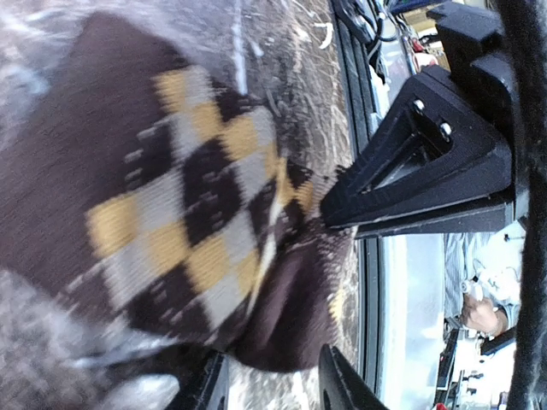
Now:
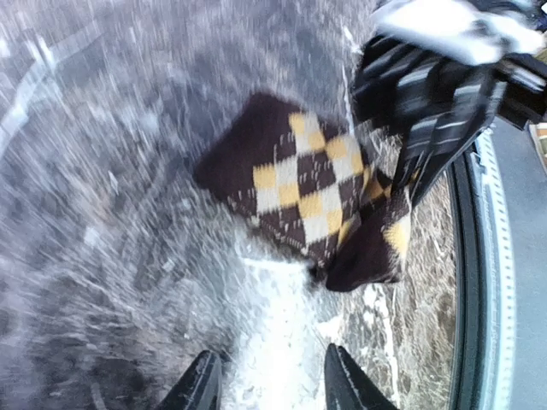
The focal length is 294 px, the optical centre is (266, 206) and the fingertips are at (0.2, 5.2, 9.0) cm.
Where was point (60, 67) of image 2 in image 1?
out of view
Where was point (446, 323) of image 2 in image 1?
[350, 329]
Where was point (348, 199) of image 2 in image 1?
[260, 229]
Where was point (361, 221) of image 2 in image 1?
[277, 253]
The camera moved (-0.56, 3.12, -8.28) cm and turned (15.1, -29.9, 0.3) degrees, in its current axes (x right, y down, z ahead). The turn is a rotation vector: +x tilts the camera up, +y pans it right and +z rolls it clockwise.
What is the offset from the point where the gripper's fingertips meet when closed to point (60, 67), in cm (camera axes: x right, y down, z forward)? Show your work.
Same point in image 1: out of view, so can't triangulate
Depth ~ 13.7 cm
Right of the camera ~ -12.8 cm
Down from the camera ~ -8.7 cm
From the fingertips = (right, down, depth) - fingertips = (-12.8, -8.7, 13.7) - (0.2, 5.2, 9.0) = (-13.0, -13.9, 4.7) cm
Between the fingers? no
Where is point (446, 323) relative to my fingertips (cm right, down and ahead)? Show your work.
Same point in image 1: (350, 329)
Lens distortion: large, but it mostly cancels out here
Without the rotation = (350, 329) rotated by (-15.1, 29.9, -0.3) degrees = (623, 521)
Disparity in y = 521 - 323 = 198 px
Pixels from centre = 521 - 206 = 315 px
Depth = (focal length * move down - pixels from centre * move ahead) / disparity = (294 * 3.12 - 315 * (-8.28)) / 198 = (917.28 - (-2608.2)) / 198 = 3525.48 / 198 = 17.8 cm
Right of the camera ~ 13.4 cm
Down from the camera ~ 8.7 cm
From the fingertips = (right, down, depth) - fingertips = (13.4, 8.7, 17.8) - (0.2, 5.2, 9.0) = (13.2, 3.5, 8.8) cm
Between the fingers? no
